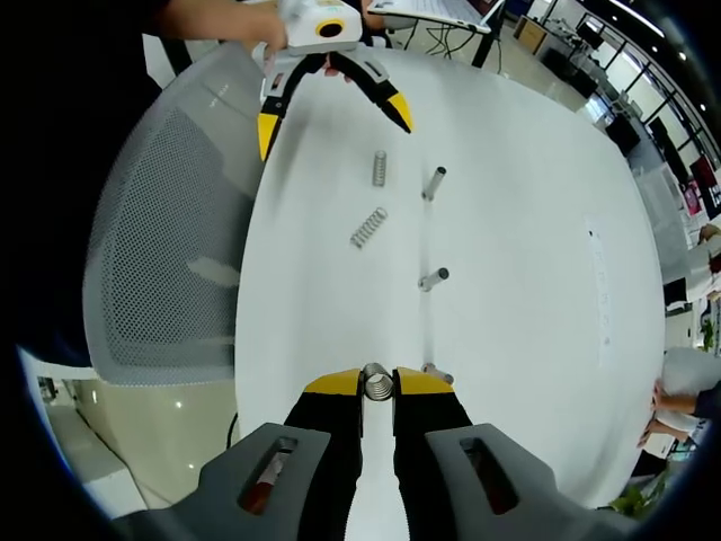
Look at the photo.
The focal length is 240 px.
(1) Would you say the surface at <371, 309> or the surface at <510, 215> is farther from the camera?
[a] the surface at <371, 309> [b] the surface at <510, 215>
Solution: [b] the surface at <510, 215>
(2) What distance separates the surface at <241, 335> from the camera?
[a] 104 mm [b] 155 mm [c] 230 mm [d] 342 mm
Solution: [c] 230 mm
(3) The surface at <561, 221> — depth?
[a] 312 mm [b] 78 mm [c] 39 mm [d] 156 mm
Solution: [a] 312 mm
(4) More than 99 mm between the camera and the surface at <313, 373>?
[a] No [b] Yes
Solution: [b] Yes
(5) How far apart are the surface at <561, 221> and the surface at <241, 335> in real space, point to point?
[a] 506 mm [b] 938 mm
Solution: [a] 506 mm
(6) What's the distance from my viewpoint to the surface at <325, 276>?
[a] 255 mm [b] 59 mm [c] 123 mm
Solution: [a] 255 mm
